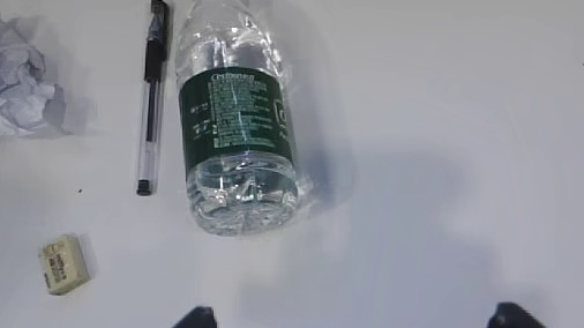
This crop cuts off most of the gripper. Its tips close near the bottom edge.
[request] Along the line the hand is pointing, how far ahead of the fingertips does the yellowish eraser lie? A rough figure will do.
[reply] 8 in.
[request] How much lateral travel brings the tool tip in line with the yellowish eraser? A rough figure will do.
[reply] 7 in left.
